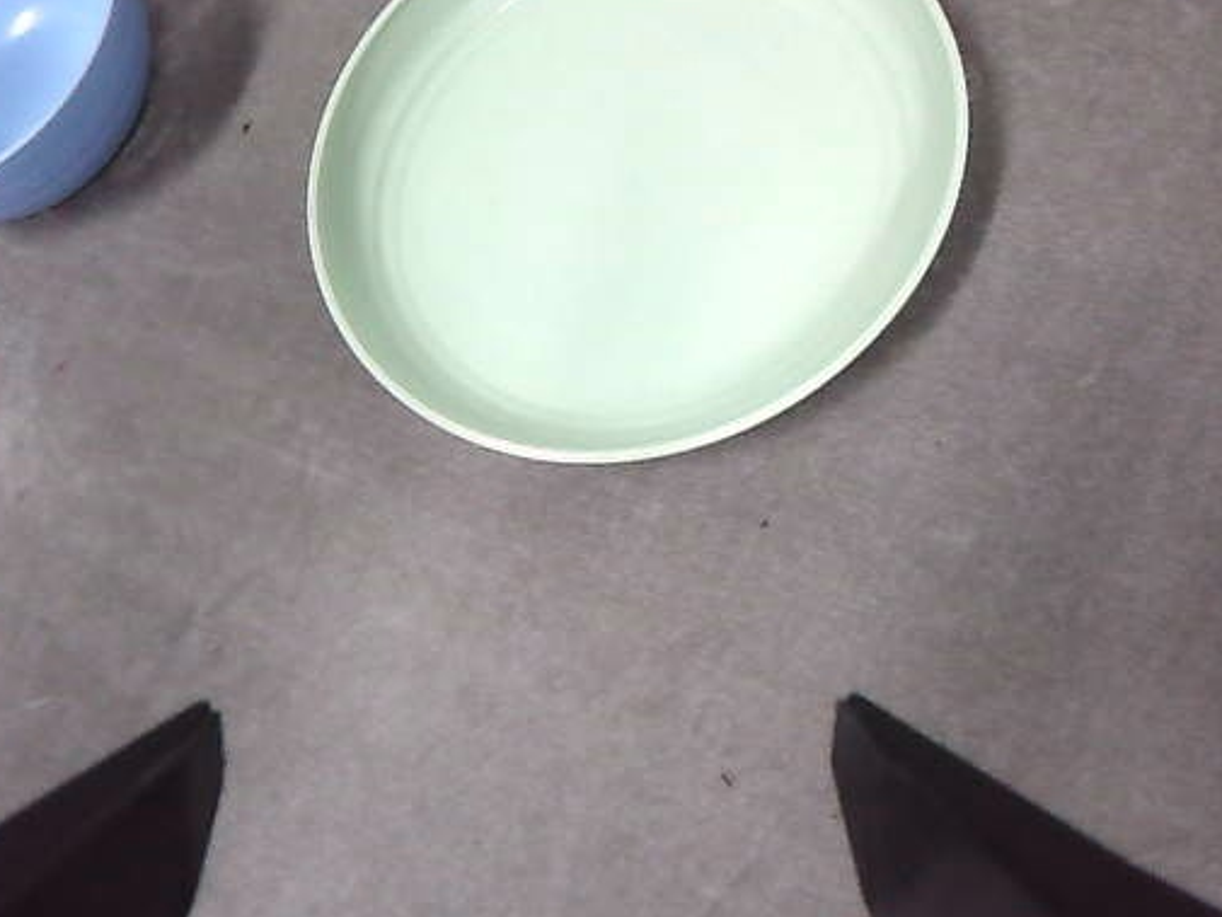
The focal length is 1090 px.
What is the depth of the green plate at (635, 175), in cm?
34.3
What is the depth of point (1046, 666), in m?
0.28
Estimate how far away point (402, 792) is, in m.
0.32
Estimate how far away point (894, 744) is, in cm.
10.8
